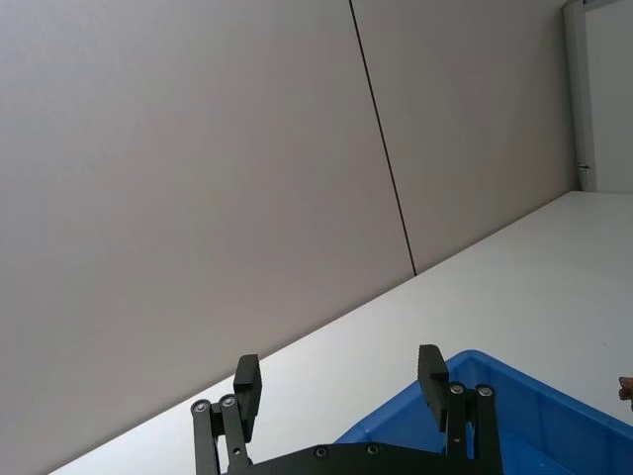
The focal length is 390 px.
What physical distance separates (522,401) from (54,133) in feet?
1.652

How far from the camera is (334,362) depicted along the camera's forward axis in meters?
0.489

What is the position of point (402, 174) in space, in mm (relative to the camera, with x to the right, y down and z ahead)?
(131, -89, 610)

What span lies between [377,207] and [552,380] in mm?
319

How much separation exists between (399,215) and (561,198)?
1.302 feet

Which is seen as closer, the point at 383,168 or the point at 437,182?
the point at 383,168

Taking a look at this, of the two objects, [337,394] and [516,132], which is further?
[516,132]

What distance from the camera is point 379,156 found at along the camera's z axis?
0.587 metres

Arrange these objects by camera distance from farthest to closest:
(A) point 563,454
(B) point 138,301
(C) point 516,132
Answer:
(C) point 516,132
(B) point 138,301
(A) point 563,454

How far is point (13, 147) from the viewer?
39.0cm

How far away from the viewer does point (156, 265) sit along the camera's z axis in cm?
46.7

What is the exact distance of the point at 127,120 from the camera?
17.04 inches

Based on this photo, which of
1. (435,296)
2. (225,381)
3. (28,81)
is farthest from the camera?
(435,296)

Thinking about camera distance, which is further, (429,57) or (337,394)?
(429,57)

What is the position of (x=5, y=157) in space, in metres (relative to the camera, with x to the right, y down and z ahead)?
(-0.315, -0.074, 0.388)

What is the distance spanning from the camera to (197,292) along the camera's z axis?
0.493 meters

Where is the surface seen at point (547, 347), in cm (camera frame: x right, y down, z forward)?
(24.7, 12.5, 41.6)

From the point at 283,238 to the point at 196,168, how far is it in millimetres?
147

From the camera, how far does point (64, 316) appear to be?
42.8cm

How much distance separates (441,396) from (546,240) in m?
0.585

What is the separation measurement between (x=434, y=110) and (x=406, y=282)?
278 mm

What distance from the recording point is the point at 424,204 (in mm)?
638

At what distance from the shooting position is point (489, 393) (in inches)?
5.84
